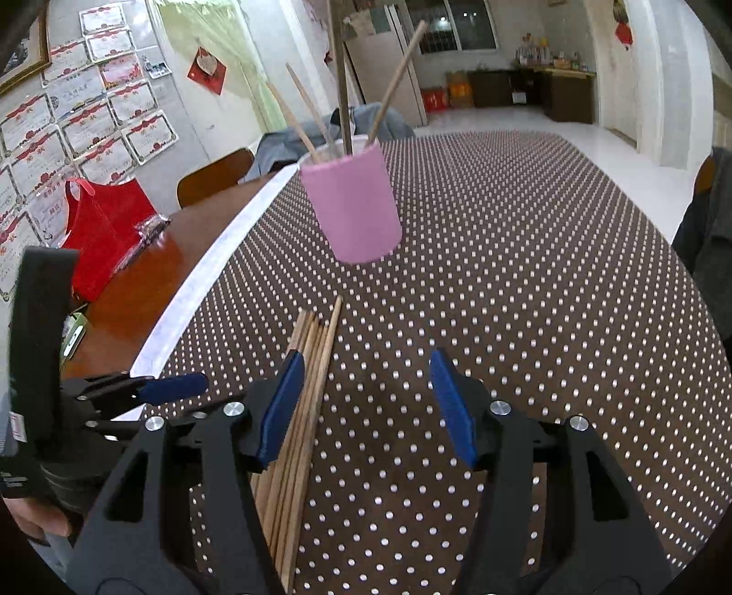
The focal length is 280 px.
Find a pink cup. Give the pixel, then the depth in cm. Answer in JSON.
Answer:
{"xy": [352, 206], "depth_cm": 24.6}

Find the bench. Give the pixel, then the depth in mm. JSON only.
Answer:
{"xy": [137, 293], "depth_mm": 422}

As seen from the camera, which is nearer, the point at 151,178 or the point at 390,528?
the point at 390,528

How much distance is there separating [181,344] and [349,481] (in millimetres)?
247

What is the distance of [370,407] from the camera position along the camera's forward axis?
17.6cm

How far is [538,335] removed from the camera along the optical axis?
6.87 inches

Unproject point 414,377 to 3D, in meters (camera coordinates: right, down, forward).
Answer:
(0.032, 0.062, 0.183)

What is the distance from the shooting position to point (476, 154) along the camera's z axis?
416 mm

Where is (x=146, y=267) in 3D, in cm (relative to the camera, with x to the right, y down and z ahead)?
(-50.1, -4.0, 50.2)

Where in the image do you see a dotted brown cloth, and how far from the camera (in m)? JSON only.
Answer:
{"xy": [526, 275], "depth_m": 0.216}

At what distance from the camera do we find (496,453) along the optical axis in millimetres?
59

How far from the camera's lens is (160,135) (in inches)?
35.35

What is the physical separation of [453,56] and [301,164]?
4412 mm

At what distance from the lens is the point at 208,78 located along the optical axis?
1.22 metres

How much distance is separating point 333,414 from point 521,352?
0.14 m

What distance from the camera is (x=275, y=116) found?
1.84 metres

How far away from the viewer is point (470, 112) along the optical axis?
3045 mm

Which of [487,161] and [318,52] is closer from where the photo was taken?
[487,161]

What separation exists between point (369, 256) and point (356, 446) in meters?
0.18

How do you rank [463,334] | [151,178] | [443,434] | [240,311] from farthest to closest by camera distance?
[151,178], [240,311], [463,334], [443,434]
